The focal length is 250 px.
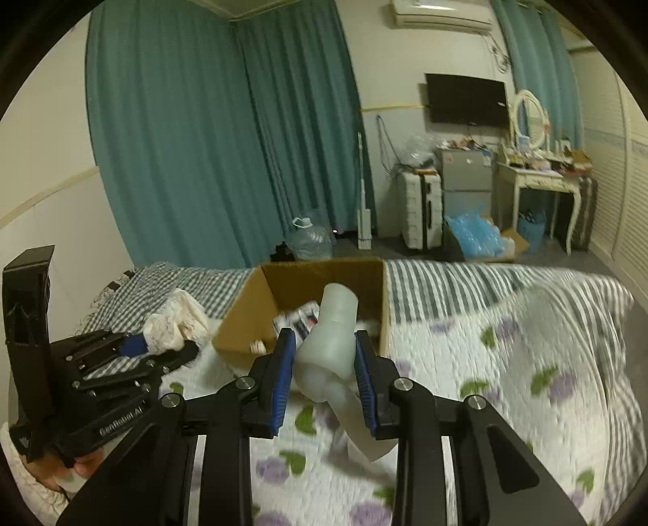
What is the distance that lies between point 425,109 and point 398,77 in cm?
33.3

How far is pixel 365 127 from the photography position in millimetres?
1771

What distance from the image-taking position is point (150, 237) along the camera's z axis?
96.7cm

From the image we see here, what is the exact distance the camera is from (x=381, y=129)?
1.741 meters

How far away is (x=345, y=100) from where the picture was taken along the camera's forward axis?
172.7cm

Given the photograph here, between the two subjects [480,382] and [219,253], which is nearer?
[480,382]

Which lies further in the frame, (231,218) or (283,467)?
(231,218)

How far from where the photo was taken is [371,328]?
400 millimetres

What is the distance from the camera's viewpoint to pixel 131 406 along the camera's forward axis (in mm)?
89

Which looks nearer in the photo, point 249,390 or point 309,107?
point 249,390

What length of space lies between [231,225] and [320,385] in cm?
166.3

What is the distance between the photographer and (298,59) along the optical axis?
1558 millimetres

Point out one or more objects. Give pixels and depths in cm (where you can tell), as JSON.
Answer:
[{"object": "white sock", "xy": [177, 322]}, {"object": "floral quilt", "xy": [486, 384], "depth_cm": 26.6}, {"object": "box", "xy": [239, 324], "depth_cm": 35.7}]

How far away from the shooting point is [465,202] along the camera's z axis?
152.8 centimetres

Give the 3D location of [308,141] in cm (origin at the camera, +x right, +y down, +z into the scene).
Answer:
(-11.7, -111.2, 194.2)

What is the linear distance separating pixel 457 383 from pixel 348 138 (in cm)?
205.4

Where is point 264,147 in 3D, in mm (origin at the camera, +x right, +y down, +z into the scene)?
(-507, -1081, 1960)

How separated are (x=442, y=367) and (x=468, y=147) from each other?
1.720 meters
